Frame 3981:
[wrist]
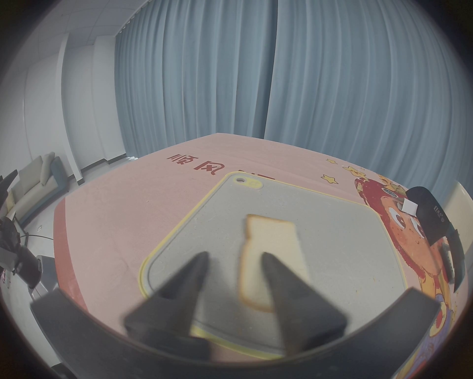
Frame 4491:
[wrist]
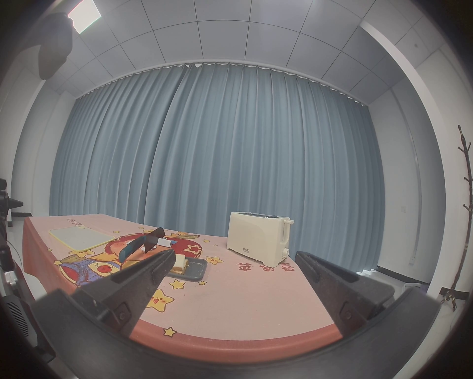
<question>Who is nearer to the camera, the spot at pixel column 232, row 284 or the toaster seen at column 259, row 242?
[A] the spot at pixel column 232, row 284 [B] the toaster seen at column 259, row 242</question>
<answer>A</answer>
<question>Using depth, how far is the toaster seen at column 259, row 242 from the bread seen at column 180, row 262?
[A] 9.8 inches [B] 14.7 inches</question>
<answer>A</answer>
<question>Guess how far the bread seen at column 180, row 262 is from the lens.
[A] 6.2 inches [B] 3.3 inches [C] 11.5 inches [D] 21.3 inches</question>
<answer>C</answer>
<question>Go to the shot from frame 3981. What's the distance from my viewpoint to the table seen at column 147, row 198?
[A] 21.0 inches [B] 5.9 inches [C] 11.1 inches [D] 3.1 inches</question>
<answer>B</answer>
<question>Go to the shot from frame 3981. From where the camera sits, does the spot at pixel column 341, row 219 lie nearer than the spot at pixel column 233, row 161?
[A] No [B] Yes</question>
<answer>B</answer>
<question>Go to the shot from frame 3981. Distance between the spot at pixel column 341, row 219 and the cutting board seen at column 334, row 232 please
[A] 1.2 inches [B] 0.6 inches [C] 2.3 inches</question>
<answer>A</answer>
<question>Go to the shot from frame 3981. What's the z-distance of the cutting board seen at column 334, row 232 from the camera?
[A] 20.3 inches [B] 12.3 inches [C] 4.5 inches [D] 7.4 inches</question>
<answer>C</answer>
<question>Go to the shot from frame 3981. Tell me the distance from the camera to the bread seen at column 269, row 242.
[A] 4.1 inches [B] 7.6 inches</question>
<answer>A</answer>
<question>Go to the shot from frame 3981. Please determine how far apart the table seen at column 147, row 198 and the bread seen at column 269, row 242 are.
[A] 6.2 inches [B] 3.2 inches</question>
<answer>A</answer>
